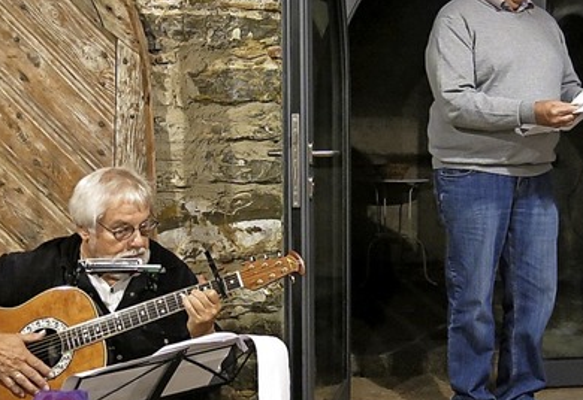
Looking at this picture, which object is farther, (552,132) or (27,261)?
(552,132)

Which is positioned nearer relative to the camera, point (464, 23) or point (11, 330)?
point (11, 330)

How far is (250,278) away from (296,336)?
1.26 ft

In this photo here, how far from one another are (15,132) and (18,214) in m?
0.29

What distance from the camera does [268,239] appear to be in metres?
3.11

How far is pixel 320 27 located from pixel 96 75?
2.65 feet

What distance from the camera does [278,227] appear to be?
10.2 ft

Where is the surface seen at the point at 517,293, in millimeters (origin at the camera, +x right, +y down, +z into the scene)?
(812, 335, 2962)

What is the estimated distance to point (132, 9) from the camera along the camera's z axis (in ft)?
9.73

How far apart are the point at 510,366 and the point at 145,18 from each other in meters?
1.82

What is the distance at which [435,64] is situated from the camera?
285 centimetres

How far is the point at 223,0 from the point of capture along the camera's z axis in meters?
3.04

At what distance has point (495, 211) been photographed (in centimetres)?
282

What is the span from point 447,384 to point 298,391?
130 cm

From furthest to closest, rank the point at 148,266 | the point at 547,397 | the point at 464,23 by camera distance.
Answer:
the point at 547,397 → the point at 464,23 → the point at 148,266

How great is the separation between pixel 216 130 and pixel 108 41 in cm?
48

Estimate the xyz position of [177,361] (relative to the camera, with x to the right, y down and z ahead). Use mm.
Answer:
(-291, 415, 2175)

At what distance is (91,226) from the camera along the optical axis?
2.38 metres

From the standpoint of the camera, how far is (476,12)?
284 cm

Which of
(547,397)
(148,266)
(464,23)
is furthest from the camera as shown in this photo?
(547,397)

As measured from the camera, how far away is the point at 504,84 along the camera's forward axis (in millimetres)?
2814

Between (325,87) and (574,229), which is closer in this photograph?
(325,87)

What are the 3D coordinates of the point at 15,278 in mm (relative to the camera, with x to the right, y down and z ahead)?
(-770, 220, 2417)
